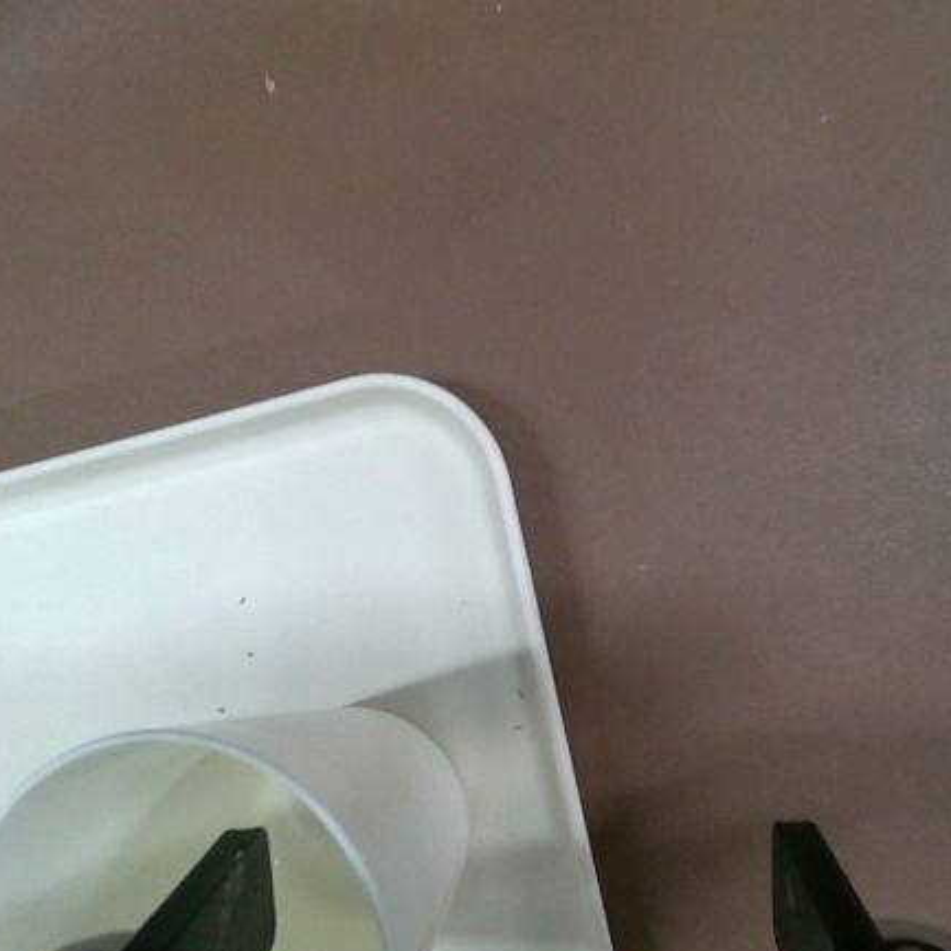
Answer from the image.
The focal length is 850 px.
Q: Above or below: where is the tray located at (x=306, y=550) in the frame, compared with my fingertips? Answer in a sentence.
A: In the frame, the tray located at (x=306, y=550) is above the fingertips.
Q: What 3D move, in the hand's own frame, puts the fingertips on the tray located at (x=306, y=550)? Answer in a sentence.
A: Measured from the fingertips in the tool frame, the tray located at (x=306, y=550) lies 5.9 cm to the left, 4.8 cm up and 6.2 cm forward.
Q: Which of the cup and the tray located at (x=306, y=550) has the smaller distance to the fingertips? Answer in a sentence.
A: Between the cup and the tray, my fingertips are closest to the cup.
